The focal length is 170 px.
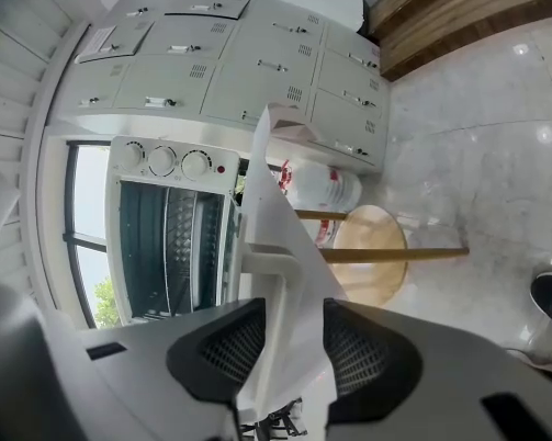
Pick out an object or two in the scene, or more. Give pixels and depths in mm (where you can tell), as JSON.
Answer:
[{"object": "water bottle", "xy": [315, 188]}, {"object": "door", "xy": [278, 205]}, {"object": "round wooden stool", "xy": [375, 249], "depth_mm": 349}]

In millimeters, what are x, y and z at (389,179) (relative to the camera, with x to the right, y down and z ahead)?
(620, -230, 781)

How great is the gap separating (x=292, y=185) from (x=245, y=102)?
50.8 cm

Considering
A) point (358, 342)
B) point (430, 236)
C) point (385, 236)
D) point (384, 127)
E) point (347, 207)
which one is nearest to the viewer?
point (358, 342)

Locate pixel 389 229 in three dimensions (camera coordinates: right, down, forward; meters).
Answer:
(0.358, 0.030, 0.457)

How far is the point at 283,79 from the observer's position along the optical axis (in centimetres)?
63.1

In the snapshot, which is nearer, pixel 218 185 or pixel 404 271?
pixel 218 185

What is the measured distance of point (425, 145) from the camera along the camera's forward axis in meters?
0.57

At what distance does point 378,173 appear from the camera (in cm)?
85.5

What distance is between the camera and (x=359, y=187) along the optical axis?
993mm

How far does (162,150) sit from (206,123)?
1.562 feet

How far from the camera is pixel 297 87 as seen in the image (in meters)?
0.65

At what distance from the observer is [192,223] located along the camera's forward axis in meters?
0.33

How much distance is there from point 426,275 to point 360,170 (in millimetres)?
673

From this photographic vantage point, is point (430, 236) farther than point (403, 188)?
No

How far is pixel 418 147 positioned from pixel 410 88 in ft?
1.29

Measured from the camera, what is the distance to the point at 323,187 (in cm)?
94.3

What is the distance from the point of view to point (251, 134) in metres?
0.68
